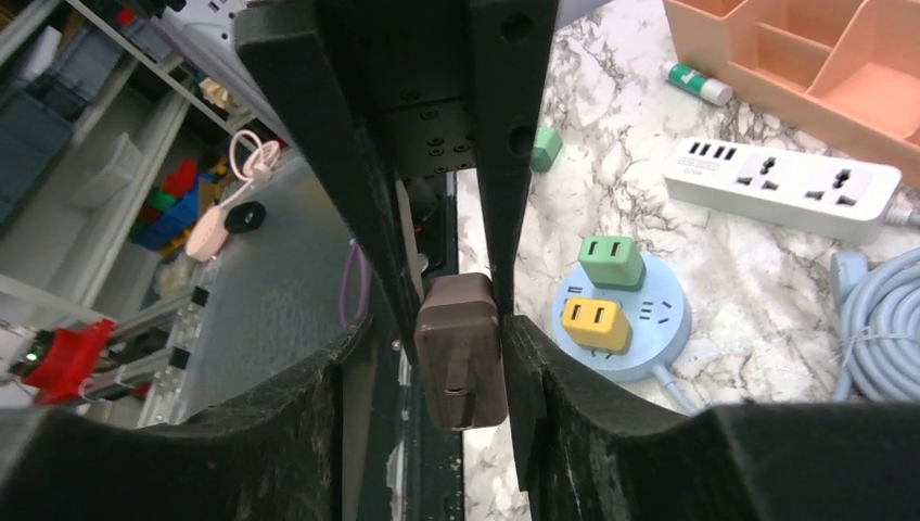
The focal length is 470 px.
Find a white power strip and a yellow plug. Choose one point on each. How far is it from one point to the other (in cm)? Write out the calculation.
White power strip: pixel (819, 194), depth: about 34.1 cm
Yellow plug: pixel (596, 325), depth: about 33.5 cm
Gap across the image: about 19.1 cm
Depth gap = 34.1 - 33.5 = 0.6 cm
Total distance = sqrt(gap across the image^2 + depth gap^2) = sqrt(19.1^2 + 0.6^2) = 19.1 cm
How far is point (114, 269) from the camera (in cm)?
221.1
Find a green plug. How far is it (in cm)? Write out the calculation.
Location: (611, 263)
Edge pixels: (579, 263), (643, 263)
Size in the image = 643 - 579 = 64 px
True size: about 4.9 cm
Depth = focal length * true size / size in the image = 470 * 4.9 / 64 = 36.0 cm
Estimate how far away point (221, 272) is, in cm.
84.3
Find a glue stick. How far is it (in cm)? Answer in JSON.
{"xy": [688, 78], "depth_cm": 47.6}
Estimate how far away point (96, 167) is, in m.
2.058
